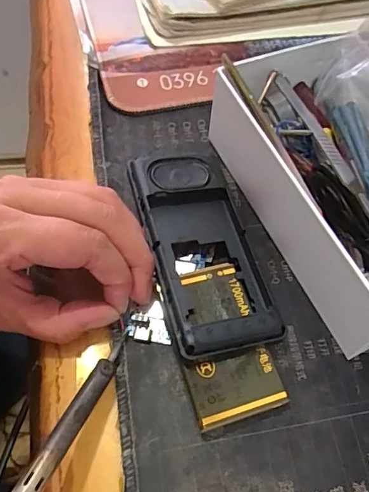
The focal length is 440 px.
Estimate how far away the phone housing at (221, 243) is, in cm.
23.5
